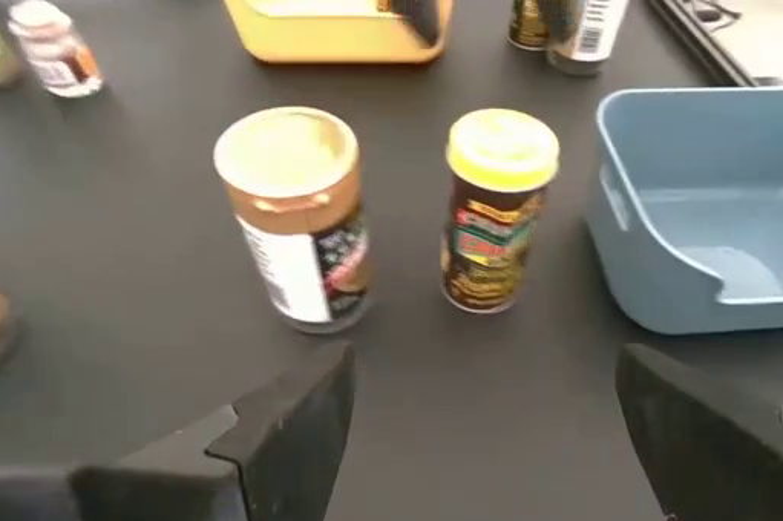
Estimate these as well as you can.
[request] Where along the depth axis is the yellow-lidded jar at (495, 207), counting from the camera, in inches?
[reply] Somewhere near 9.0 in.
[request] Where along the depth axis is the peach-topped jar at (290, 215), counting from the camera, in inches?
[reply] Somewhere near 7.9 in.
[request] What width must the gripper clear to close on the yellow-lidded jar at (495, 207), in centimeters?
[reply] I'd estimate 4.4 cm.
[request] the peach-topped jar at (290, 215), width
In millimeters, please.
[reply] Somewhere near 55 mm.
